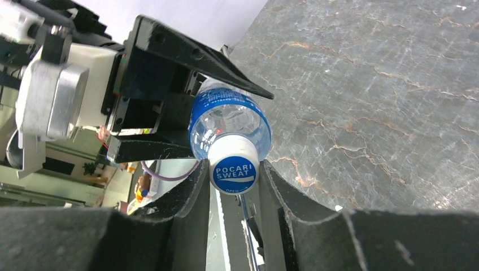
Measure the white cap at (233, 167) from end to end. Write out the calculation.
Actual size ≈ 3.6 cm
Endpoints: (230, 134), (237, 194)
Size in the image = √((237 - 230)² + (194 - 134)²) = 60 px
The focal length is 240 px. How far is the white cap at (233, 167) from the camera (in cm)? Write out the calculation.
Depth = focal length × actual size / size in the image = 240 × 3.6 / 60 = 14.4 cm
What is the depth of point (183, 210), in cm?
7.4
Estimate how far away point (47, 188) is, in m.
4.96
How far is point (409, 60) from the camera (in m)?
0.26
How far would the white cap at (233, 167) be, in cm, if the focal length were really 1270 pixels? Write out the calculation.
Depth = focal length × actual size / size in the image = 1270 × 3.6 / 60 = 76.2 cm
